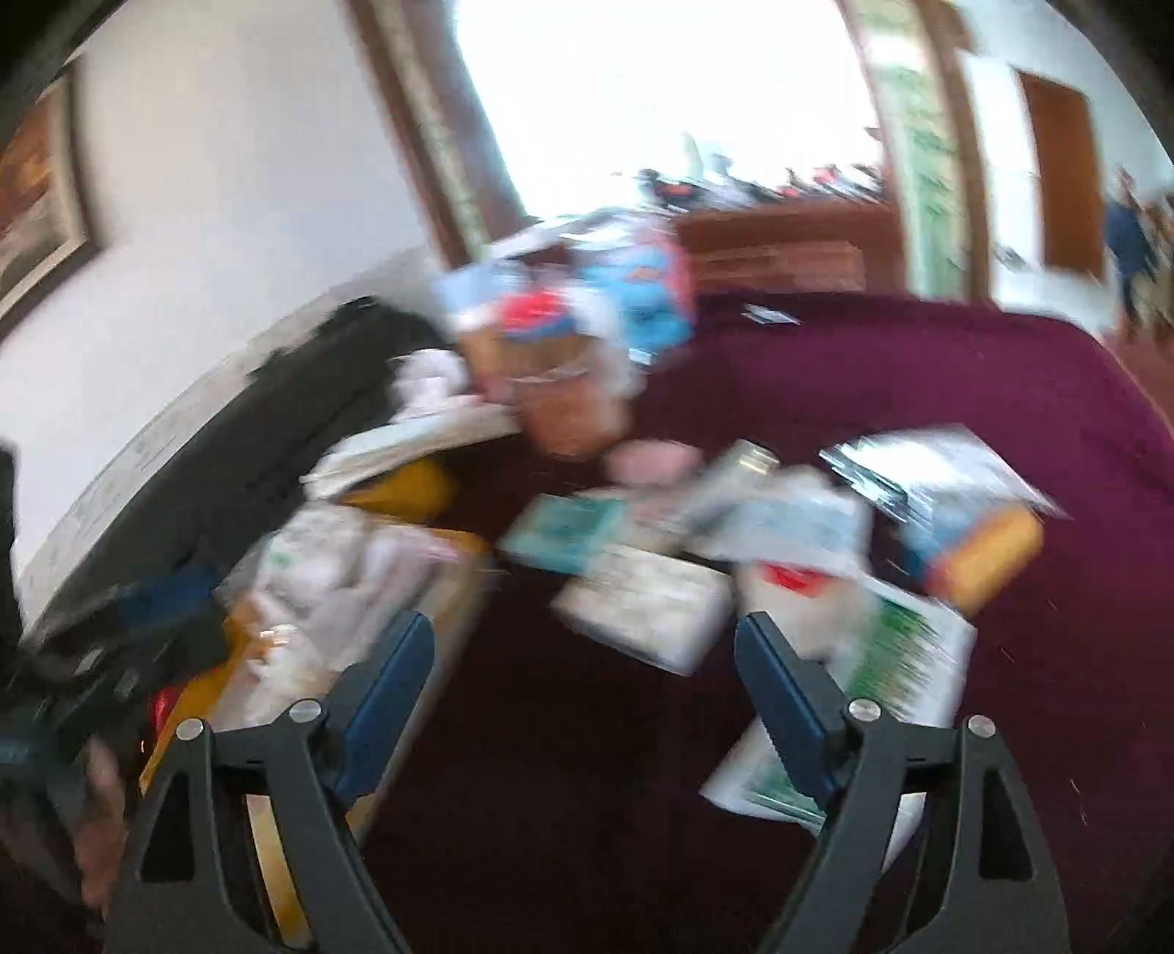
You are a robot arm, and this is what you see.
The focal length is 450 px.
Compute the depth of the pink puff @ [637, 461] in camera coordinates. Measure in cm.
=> It's about 31.5 centimetres away.
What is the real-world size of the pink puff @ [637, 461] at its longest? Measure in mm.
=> I'd say 68 millimetres.
